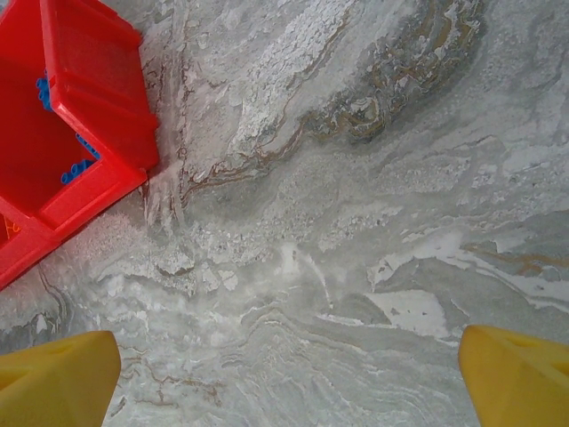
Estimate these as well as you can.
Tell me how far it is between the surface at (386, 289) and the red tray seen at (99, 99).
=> ~21.3 centimetres
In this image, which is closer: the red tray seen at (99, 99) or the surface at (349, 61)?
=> the surface at (349, 61)
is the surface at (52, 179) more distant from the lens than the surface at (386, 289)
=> yes
